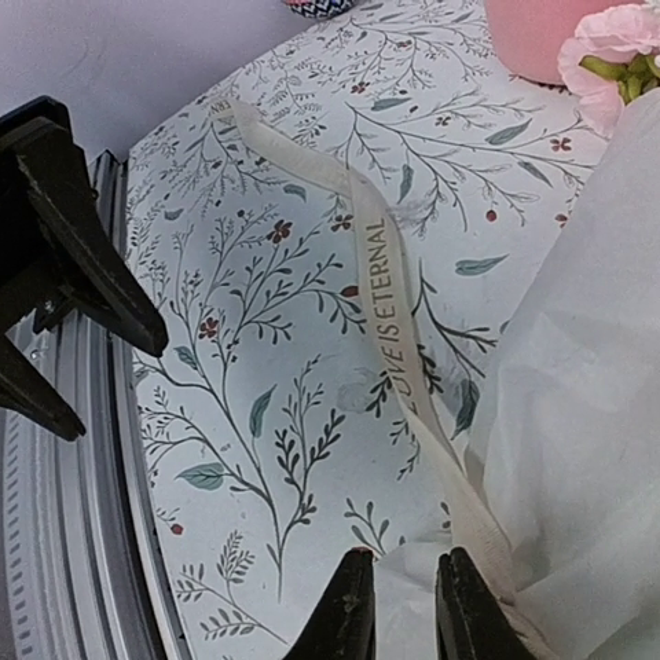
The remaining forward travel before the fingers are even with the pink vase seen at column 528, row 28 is 23.7cm.
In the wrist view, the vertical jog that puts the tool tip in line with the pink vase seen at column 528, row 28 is 15.2cm up.
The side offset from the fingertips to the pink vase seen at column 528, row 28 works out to 8.1cm right.
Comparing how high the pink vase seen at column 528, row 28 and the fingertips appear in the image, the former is higher.
